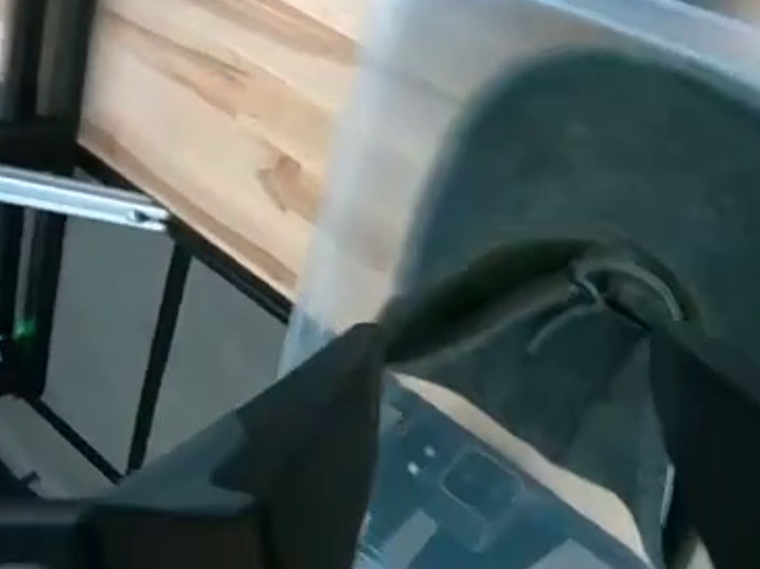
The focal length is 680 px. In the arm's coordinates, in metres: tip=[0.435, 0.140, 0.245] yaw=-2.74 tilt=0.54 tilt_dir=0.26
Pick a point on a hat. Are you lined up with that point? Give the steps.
Hat: at (634, 166)
Spot straight below the gripper: (727, 180)
Error right in the image ≈ -0.037 m
Error up in the image ≈ 0.000 m
Image right, in the arm's axes = (cos(yaw), sin(yaw)) = (cos(-2.74), sin(-2.74)) = (-0.920, -0.391)
Image up, in the arm's axes = (-sin(yaw), cos(yaw)) = (0.391, -0.920)
Move = error right × image right + error up × image up = -0.037 × (-0.920, -0.391) + 0.000 × (0.391, -0.920) = (0.034, 0.014) m
Target = tip + move = (0.435, 0.140) + (0.034, 0.014) = (0.469, 0.154) m
Length of the move = √(0.034² + 0.014²) = 0.037 m
Lined up (within 0.02 m)? 0.037 ≥ 0.02, so no
